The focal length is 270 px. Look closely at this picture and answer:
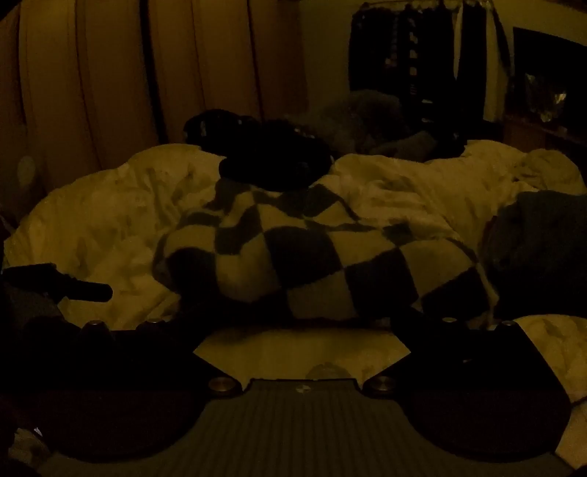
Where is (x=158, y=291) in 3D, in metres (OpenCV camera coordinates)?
(-0.226, 0.080, 0.383)

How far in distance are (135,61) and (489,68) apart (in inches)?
84.45

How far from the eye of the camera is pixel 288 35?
6.376 ft

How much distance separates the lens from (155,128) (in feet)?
4.217

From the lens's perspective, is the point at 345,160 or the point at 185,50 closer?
the point at 345,160

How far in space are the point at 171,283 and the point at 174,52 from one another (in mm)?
1568

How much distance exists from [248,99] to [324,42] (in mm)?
1182

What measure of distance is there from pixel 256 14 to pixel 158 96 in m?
0.946

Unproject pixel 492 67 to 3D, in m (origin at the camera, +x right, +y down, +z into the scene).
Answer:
(1.250, -1.137, 1.185)

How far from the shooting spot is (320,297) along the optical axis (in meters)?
0.215

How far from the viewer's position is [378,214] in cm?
39.4

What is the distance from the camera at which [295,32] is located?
2061 mm

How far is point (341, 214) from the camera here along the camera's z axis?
14.35 inches

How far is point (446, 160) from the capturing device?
675mm

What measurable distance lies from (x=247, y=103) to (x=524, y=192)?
1.731 m

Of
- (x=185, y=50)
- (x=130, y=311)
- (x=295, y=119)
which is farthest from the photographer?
(x=185, y=50)

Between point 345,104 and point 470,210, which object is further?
point 345,104

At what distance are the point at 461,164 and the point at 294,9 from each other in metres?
2.520

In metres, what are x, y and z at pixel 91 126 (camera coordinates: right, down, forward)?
(-1.084, -0.591, 1.004)

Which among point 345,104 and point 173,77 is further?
point 173,77

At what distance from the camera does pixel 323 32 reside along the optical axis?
2057 millimetres

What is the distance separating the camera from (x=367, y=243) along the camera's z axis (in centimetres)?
21.7

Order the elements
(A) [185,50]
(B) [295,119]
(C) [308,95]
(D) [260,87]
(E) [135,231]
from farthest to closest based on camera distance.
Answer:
1. (C) [308,95]
2. (D) [260,87]
3. (A) [185,50]
4. (B) [295,119]
5. (E) [135,231]
